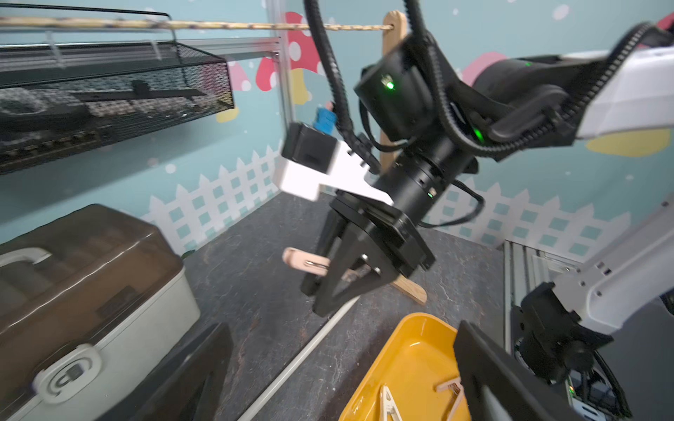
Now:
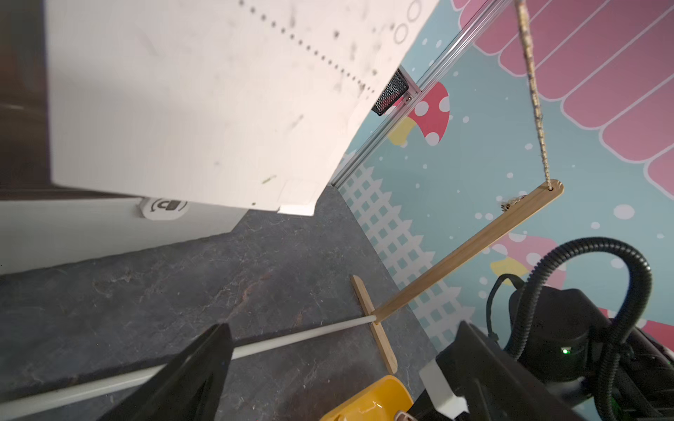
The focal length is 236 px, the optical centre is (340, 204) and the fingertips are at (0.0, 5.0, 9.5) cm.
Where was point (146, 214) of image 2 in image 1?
[54, 401]
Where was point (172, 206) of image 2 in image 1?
[76, 374]
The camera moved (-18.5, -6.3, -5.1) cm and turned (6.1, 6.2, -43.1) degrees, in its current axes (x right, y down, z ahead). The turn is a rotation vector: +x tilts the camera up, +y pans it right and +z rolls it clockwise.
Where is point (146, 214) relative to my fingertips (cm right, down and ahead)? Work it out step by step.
Same point in image 1: (54, 401)
Lens distortion: small
Corrected for the turn = (54, 401) rotated by (-6.1, -6.2, 43.1) degrees = (-123, 155)
Disparity in x = -123 − 146 = -269 px
Pixels from centre = -123 − 340 = -463 px
Depth = (focal length × move right − pixels from centre × move ahead) / disparity = (236 × (-18.5) − (-463) × (-5.1)) / (-269) = (-4366 − 2361.3) / (-269) = -6727.3 / (-269) = 25.0 cm
Right of the camera = (x − centre x) × depth / focal length = (146 − 340) × 25.0 / 236 = -20.6 cm
Down from the camera = (y − centre y) × depth / focal length = (214 − 204) × 25.0 / 236 = 1.1 cm
Offset = (right, down, depth) − fingertips = (-20.6, 1.1, 25.0) − (0.0, 5.0, 9.5) = (-20.6, -3.9, 15.5) cm
Would closing now pinch that exact spot? no
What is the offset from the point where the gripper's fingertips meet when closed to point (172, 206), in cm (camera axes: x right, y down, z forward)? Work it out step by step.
Same point in image 1: (76, 374)
Lens distortion: small
Corrected for the turn = (76, 374) rotated by (-6.1, -6.2, 43.1) degrees = (-70, 150)
Disparity in x = -70 − 172 = -242 px
Pixels from centre = -70 − 340 = -410 px
Depth = (focal length × move right − pixels from centre × move ahead) / disparity = (236 × (-18.5) − (-410) × (-5.1)) / (-242) = (-4366 − 2091) / (-242) = -6457 / (-242) = 26.7 cm
Right of the camera = (x − centre x) × depth / focal length = (172 − 340) × 26.7 / 236 = -19.0 cm
Down from the camera = (y − centre y) × depth / focal length = (206 − 204) × 26.7 / 236 = 0.2 cm
Offset = (right, down, depth) − fingertips = (-19.0, 0.2, 26.7) − (0.0, 5.0, 9.5) = (-19.0, -4.8, 17.2) cm
Would closing now pinch that exact spot? no
